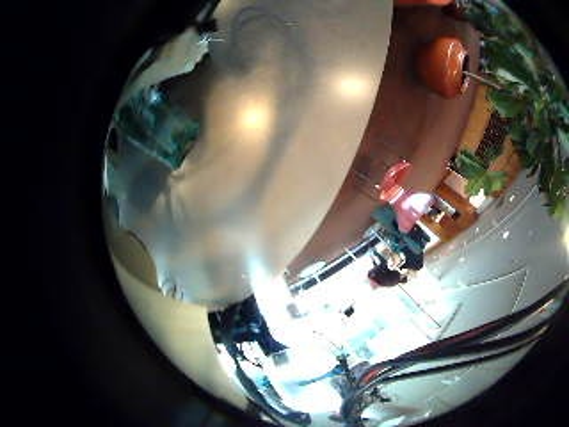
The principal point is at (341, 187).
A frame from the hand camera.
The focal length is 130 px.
- What is the distance between point (x=351, y=258) and point (x=365, y=104), measured point to point in feet? Reply in plain English.
- From point (x=351, y=258) to point (x=365, y=104) it is 11.9ft.
- Taking point (x=377, y=287) as the reference, how far behind it is point (x=365, y=244) in depth in feet? Reply in plain English.
- From the camera, point (x=365, y=244) is more distant than point (x=377, y=287) by 4.3ft.
- Which is farther out, point (x=310, y=223) or point (x=351, y=258)? Reply in plain English.
- As for point (x=310, y=223) and point (x=351, y=258), the farther away is point (x=351, y=258).
- Would you say point (x=365, y=104) sits under 0.8ft away from the camera? Yes or no?
- yes
- Depth order question: does point (x=443, y=159) come after point (x=404, y=75) going away from the camera? Yes or no?
- yes
- Based on this photo, what's the distance between point (x=377, y=287) and point (x=443, y=159) in feet? Reply in plain English.
- The straight-line distance between point (x=377, y=287) and point (x=443, y=159) is 13.4ft.
